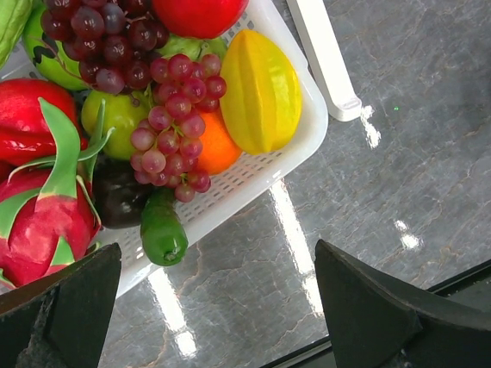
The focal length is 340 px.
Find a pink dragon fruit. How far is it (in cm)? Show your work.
Position in the image: (38, 223)
Edges: (1, 278), (104, 106)
Size in pixels = sqrt((104 - 1)^2 + (278 - 106)^2) = 200 px
True size: about 15.7 cm
Distance = focal length * true size / size in pixels = 340 * 15.7 / 200 = 26.7 cm
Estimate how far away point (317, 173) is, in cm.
39.4
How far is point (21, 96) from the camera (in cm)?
26.7
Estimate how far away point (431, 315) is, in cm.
7.1
